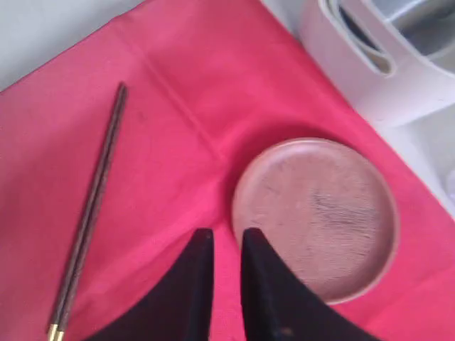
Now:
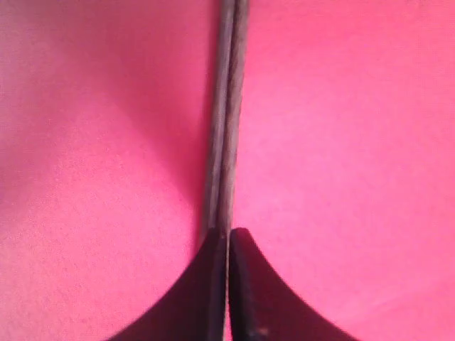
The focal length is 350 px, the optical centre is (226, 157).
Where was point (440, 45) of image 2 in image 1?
[159, 141]
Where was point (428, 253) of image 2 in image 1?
[175, 222]
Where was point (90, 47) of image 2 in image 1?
[25, 173]
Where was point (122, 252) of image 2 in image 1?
[47, 251]
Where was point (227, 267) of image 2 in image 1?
on the gripper
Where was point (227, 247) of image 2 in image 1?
on the gripper
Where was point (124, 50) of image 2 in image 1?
[37, 171]
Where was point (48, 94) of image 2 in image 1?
[10, 194]
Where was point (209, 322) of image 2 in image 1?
on the gripper
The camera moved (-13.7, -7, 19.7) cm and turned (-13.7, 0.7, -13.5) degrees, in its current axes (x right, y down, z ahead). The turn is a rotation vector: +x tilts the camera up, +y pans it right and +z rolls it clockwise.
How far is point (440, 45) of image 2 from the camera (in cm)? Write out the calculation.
In image 1: (159, 141)
Lens distortion: small
Without the rotation = (159, 141) rotated by (13.7, -0.7, 13.5) degrees = (167, 38)
Disparity in x = 167 - 440 = -273 px
Pixels from centre = 167 - 226 = -59 px
Depth = (focal length * move right - pixels from centre * move ahead) / disparity = (350 * (-13.7) - (-59) * 19.7) / (-273) = (-4795 - (-1162.3)) / (-273) = -3632.7 / (-273) = 13.3 cm
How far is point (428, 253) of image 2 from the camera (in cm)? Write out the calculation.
In image 1: (175, 222)
Lens distortion: small
Without the rotation = (175, 222) rotated by (13.7, -0.7, 13.5) degrees = (167, 124)
Disparity in x = 167 - 428 = -261 px
Pixels from centre = 167 - 226 = -59 px
Depth = (focal length * move right - pixels from centre * move ahead) / disparity = (350 * (-13.7) - (-59) * 19.7) / (-261) = (-4795 - (-1162.3)) / (-261) = -3632.7 / (-261) = 13.9 cm
